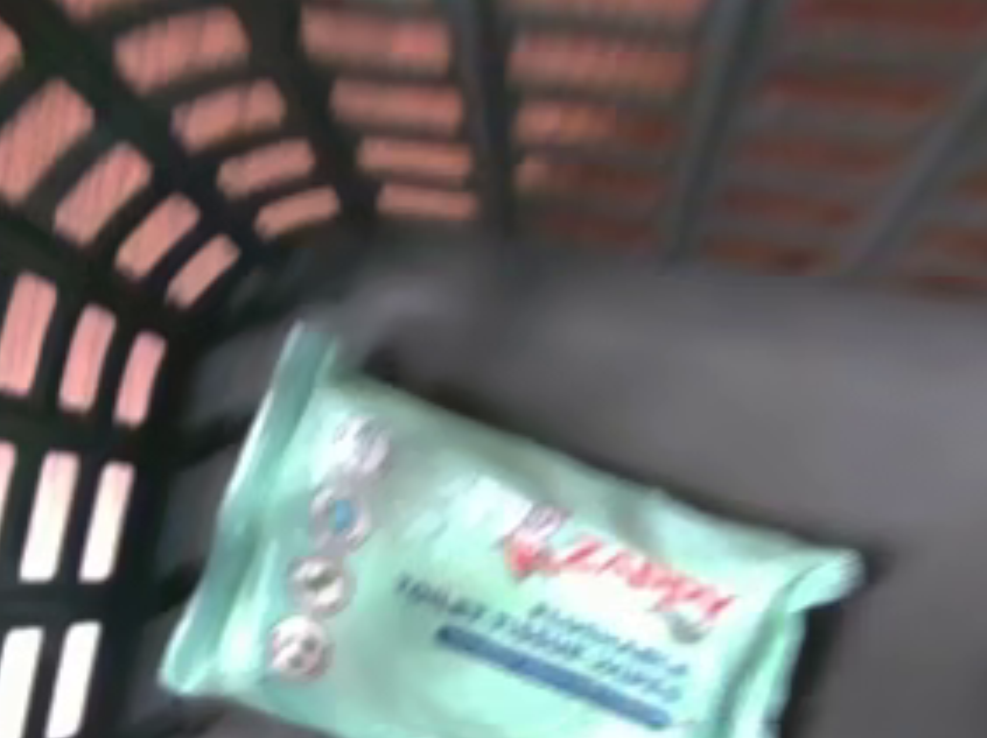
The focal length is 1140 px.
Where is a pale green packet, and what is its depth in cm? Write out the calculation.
Location: (467, 603)
Endpoints: (225, 501), (771, 729)
Size in pixels = sqrt((771 - 225)**2 + (729 - 501)**2) = 592 px
Actual size ~ 12.4 cm
Depth = focal length * actual size / size in pixels = 1140 * 12.4 / 592 = 23.9 cm
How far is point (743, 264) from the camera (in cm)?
23.9
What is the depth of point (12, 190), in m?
0.19
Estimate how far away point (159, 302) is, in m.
0.24
